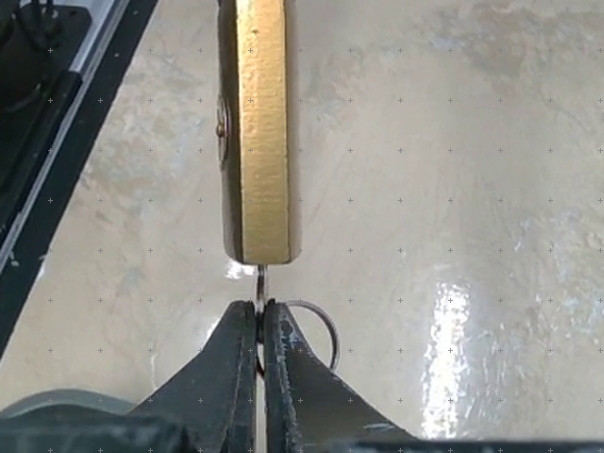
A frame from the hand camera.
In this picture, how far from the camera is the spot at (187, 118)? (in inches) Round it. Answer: 19 inches
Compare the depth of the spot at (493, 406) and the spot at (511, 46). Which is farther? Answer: The spot at (511, 46)
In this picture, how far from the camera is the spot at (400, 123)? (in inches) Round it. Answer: 19 inches
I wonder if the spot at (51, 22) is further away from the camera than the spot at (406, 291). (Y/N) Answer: Y
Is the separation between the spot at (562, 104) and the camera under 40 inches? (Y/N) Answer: Y
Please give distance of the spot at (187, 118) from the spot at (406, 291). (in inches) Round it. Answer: 9 inches
